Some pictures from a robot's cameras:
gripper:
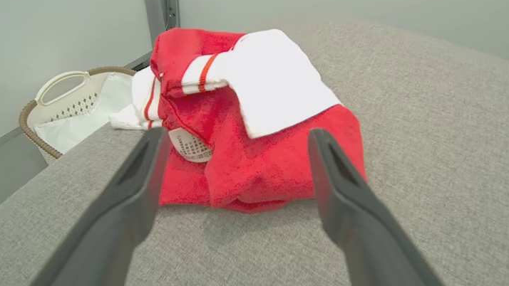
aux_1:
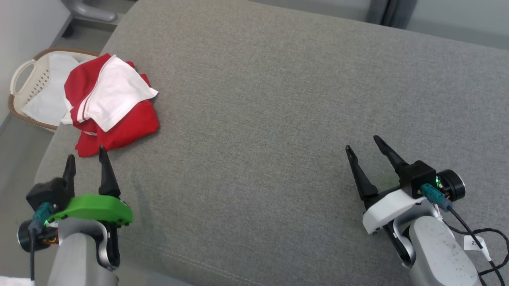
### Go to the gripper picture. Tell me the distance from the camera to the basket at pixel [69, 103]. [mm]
657 millimeters

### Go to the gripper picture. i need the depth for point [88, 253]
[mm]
64 millimeters

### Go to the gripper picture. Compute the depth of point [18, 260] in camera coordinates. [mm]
195 millimeters

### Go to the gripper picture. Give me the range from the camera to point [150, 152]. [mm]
90 millimeters

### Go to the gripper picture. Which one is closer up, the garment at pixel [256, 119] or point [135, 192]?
point [135, 192]

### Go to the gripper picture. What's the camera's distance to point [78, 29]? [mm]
658 millimeters

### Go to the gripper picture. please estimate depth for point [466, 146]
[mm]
264 millimeters

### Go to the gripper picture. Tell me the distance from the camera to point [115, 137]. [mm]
271 millimeters

